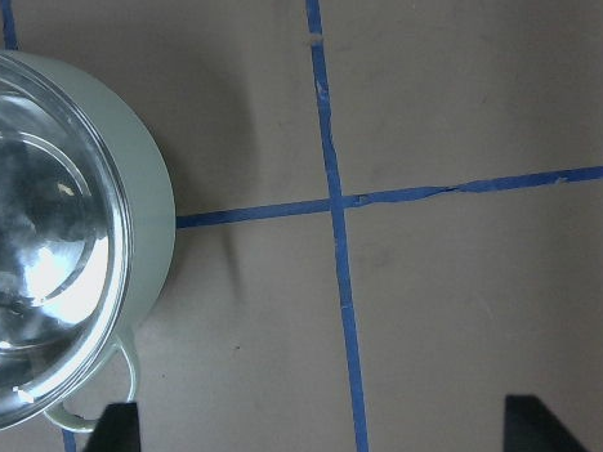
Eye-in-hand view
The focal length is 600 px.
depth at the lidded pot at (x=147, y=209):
0.393 metres
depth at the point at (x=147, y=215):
0.392 metres
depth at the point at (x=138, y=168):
0.392 metres
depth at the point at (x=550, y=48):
0.457 metres
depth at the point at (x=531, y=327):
0.490 metres
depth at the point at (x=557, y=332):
0.490 metres
